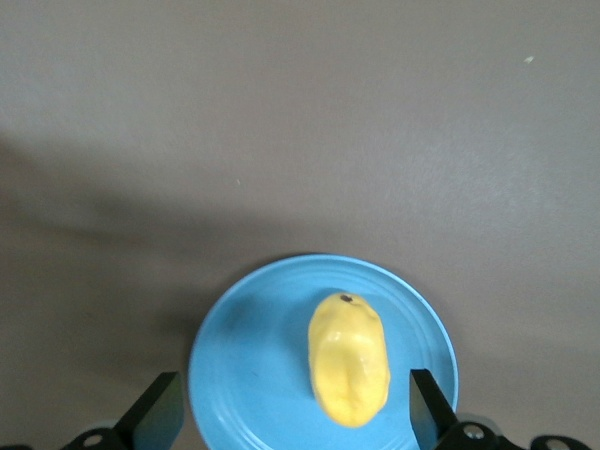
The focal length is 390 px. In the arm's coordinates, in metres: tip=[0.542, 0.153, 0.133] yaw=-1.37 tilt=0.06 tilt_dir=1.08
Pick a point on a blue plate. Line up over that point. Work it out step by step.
Blue plate: at (263, 424)
Where the gripper would land: (311, 321)
Error right in the image ≈ -0.040 m
Error up in the image ≈ -0.091 m
Image right, in the arm's axes = (cos(yaw), sin(yaw)) = (cos(-1.37), sin(-1.37)) = (0.199, -0.980)
Image up, in the arm's axes = (-sin(yaw), cos(yaw)) = (0.980, 0.199)
Move = error right * image right + error up * image up = -0.040 * (0.199, -0.980) + (-0.091) * (0.980, 0.199) = (-0.097, 0.021) m
Target = tip + move = (0.542, 0.153) + (-0.097, 0.021) = (0.445, 0.174) m
Distance to move = sqrt((-0.097)^2 + 0.021^2) = 0.099 m
Lined up before the move (within 0.02 m)? 0.099 >= 0.02, so no
